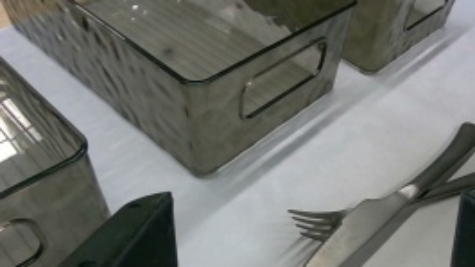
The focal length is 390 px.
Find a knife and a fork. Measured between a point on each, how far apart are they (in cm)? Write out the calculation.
Knife: at (373, 214), depth ≈ 23.3 cm
Fork: at (318, 224), depth ≈ 23.5 cm
Offset across the image ≈ 3.4 cm
Depth offset = 23.5 - 23.3 = 0.2 cm
Total distance = √(offset across the image² + depth offset²) = √(3.4² + 0.2²) = 3.4 cm
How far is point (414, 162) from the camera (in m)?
0.284
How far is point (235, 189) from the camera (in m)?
0.251
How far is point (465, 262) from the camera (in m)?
0.093
